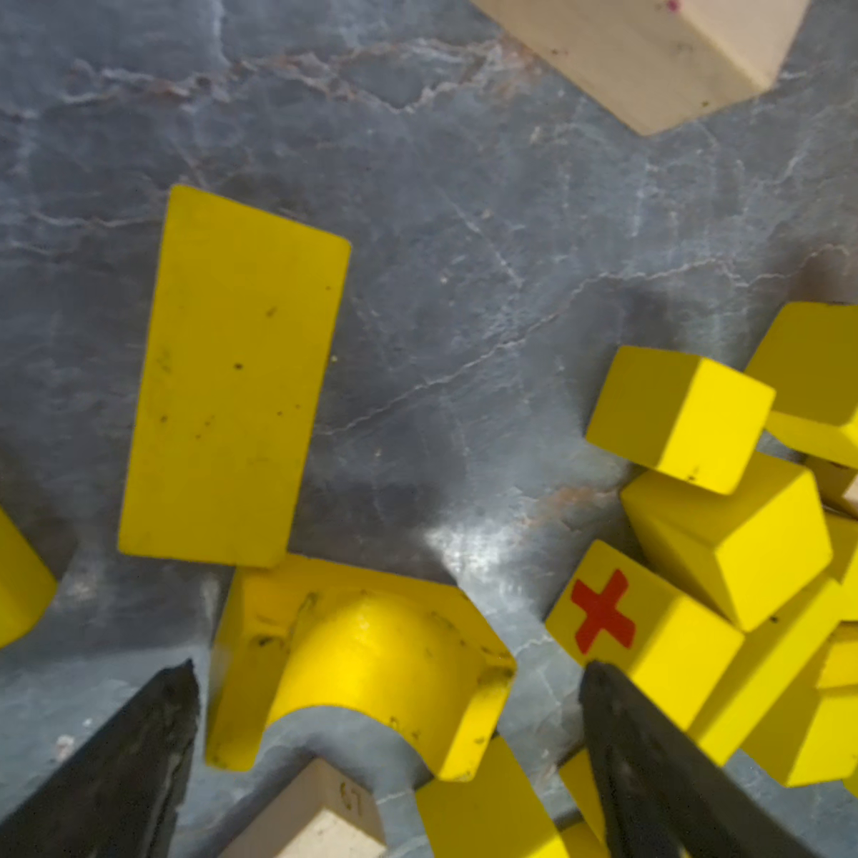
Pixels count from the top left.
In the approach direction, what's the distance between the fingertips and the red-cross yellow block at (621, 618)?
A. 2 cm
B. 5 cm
A.
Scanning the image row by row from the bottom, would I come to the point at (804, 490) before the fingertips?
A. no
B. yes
A.
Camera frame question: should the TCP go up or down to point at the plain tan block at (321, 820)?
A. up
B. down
B.
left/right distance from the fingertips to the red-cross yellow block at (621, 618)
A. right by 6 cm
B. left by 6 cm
A.
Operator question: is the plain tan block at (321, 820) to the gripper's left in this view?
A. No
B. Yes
B.
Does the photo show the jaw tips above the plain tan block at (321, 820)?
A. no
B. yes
B.
